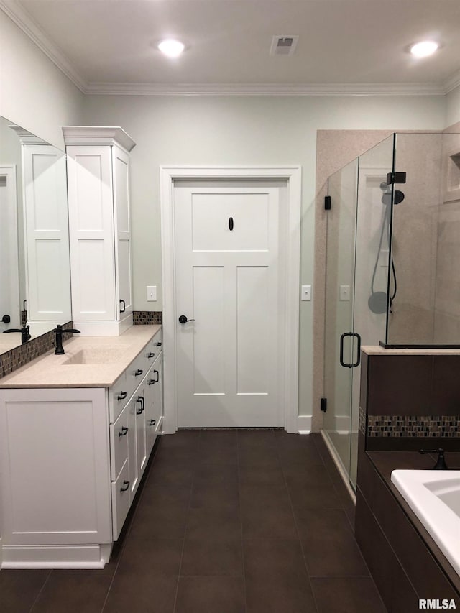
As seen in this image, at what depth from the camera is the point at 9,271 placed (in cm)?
239

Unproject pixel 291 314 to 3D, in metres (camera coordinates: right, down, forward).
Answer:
(0.49, 0.06, 3.81)

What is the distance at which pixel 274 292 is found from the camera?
3893mm

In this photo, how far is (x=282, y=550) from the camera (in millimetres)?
2406

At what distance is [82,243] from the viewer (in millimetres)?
3330

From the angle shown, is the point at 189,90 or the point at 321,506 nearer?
the point at 321,506

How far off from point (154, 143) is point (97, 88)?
0.56 metres

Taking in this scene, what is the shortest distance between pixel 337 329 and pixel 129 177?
1917 millimetres

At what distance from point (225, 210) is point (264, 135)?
0.64 metres

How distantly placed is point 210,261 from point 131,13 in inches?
72.1

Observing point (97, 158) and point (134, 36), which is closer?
point (134, 36)

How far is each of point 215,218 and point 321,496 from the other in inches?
85.4

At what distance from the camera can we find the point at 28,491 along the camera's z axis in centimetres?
224

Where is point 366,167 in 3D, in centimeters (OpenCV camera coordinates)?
(75, -77, 267)

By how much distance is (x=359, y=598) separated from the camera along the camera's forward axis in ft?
6.75

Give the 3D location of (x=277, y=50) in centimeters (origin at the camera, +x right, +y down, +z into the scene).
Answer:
(29, -155, 293)

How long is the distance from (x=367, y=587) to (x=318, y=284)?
218 cm

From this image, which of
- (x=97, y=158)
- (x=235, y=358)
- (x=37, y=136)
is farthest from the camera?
(x=235, y=358)

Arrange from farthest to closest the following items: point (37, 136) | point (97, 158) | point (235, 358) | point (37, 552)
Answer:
1. point (235, 358)
2. point (97, 158)
3. point (37, 136)
4. point (37, 552)

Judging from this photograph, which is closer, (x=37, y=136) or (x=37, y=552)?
(x=37, y=552)

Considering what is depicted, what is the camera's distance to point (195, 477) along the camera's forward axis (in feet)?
10.4

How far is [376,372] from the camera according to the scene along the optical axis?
2322 millimetres

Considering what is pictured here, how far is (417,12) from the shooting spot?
2.48 meters
